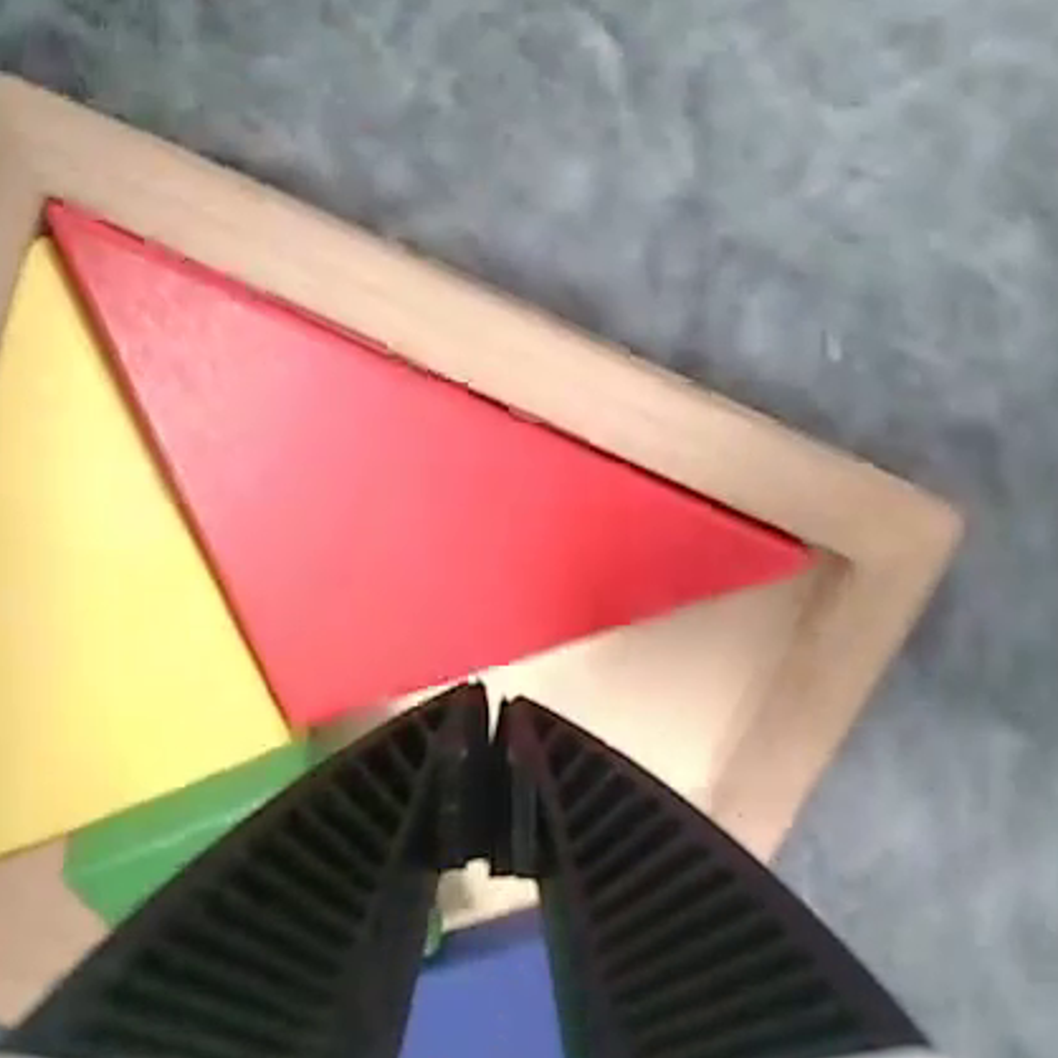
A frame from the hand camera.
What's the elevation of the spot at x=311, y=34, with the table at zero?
It's 0.000 meters up.
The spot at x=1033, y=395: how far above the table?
It's 0.000 meters up.
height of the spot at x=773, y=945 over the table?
Its height is 0.059 meters.
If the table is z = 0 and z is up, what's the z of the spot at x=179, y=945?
It's 0.063 meters up.
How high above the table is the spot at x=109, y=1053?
Its height is 0.074 meters.
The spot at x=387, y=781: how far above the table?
It's 0.037 meters up.
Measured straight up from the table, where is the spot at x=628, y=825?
It's 0.042 meters up.
